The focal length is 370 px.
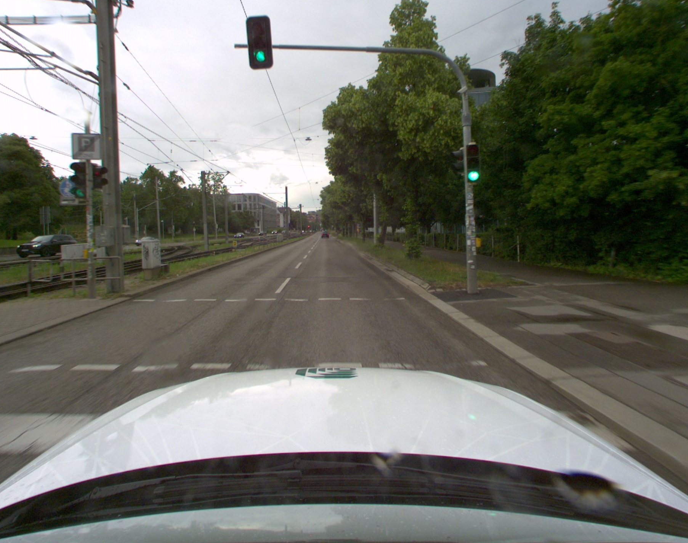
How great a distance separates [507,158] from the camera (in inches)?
614

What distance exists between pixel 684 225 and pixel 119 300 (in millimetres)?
13065

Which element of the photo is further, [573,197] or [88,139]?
[573,197]

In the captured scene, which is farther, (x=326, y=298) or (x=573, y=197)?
(x=573, y=197)

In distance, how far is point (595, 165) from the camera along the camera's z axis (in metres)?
9.66

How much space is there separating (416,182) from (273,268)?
7.00m

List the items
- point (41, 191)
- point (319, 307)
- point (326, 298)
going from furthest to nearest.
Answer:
1. point (41, 191)
2. point (326, 298)
3. point (319, 307)

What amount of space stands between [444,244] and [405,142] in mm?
14785

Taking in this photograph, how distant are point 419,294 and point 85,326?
6619 millimetres

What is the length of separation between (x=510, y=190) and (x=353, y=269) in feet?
22.1

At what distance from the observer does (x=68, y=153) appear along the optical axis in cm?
743

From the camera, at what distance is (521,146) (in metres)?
14.0

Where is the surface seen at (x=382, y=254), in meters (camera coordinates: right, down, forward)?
(2.04, -0.98, 20.55)

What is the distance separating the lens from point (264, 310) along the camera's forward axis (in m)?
7.20

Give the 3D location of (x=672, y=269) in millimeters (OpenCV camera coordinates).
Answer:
(7688, -107, 9276)

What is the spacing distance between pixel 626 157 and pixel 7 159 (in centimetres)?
5752

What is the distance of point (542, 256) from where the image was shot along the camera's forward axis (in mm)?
14608

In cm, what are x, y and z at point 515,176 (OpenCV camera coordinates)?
(661, -368, 1444)

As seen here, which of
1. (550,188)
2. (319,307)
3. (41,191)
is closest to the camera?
(319,307)

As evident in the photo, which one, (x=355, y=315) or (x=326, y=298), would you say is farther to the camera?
(x=326, y=298)

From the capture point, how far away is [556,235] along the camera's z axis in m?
14.0

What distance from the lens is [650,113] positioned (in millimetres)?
10477

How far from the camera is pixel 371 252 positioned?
22347 millimetres
